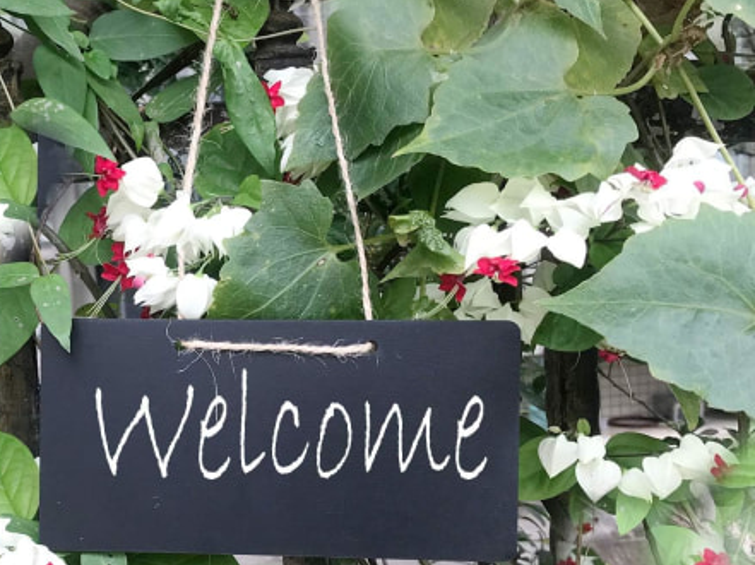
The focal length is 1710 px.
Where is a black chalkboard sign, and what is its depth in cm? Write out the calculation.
Position in the image: (281, 440)
Opposite edges: (41, 437), (514, 440)
Apparent size = √((514 − 41)² + (440 − 437)²) = 473 px
Physical size ≈ 19.9 cm
Depth = focal length × physical size / apparent size = 1710 × 19.9 / 473 = 71.9 cm
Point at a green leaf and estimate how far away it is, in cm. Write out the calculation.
Position in the image: (524, 108)
Opposite edges: (439, 88), (634, 132)
Apparent size = √((634 − 439)² + (132 − 88)²) = 200 px
Physical size ≈ 8.5 cm
Depth = focal length × physical size / apparent size = 1710 × 8.5 / 200 = 72.7 cm
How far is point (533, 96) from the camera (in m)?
0.729
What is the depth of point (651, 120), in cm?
84.2
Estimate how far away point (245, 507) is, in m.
0.720
